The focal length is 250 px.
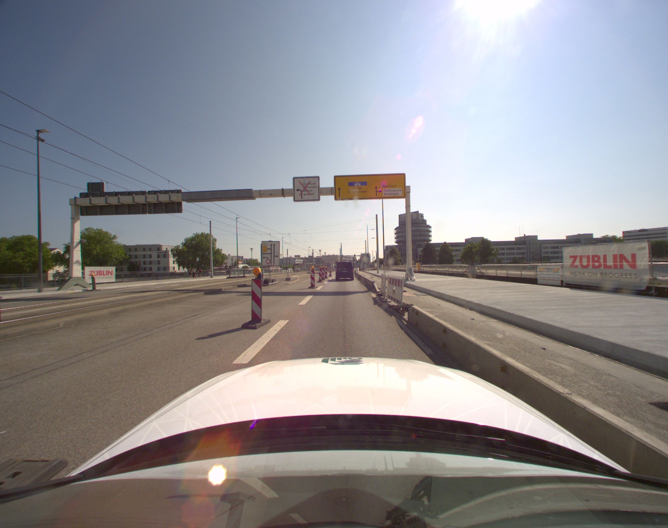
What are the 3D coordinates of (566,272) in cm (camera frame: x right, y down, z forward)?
(1089, 45, 1197)

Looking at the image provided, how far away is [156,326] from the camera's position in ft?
20.5

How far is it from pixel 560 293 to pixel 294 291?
1212cm

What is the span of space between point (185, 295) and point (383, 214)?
91.3ft

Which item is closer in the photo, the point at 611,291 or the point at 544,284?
the point at 611,291

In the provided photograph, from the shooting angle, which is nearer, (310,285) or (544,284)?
(544,284)

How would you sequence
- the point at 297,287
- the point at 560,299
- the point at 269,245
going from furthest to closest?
the point at 269,245 > the point at 297,287 > the point at 560,299

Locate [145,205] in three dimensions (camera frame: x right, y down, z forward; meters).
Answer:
(-16.88, -4.88, 21.83)

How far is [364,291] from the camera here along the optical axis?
1398cm

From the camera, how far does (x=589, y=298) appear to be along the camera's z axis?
26.7ft

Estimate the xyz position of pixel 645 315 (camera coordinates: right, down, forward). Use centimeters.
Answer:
(699, 120, 569)

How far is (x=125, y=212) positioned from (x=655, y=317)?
102 feet

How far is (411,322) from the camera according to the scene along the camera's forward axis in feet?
19.5

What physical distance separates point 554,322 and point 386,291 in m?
5.64

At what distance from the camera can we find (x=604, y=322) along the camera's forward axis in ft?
17.4

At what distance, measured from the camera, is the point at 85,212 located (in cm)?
2206

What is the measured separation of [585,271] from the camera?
35.9ft

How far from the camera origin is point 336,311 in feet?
26.3

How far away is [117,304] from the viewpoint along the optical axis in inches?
362

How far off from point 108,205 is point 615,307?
31.8m

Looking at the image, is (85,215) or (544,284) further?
(85,215)

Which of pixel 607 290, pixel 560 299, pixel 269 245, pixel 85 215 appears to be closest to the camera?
pixel 560 299

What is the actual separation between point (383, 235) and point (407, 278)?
46.9 feet
